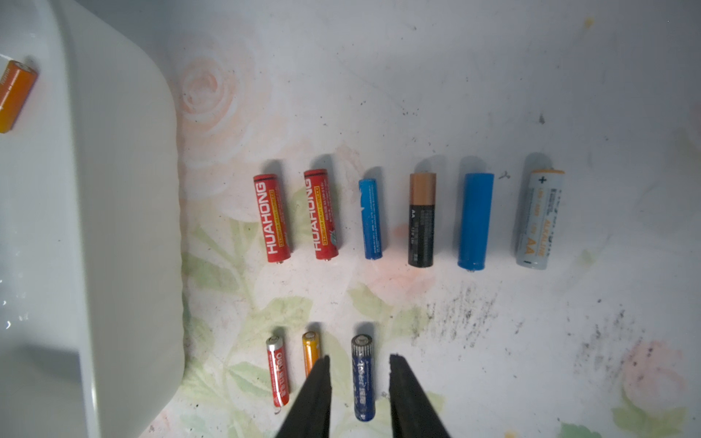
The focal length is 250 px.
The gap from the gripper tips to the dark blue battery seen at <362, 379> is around 6.7 centimetres.
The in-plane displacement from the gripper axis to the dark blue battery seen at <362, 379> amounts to 0.6 centimetres right and 5.8 centimetres down.
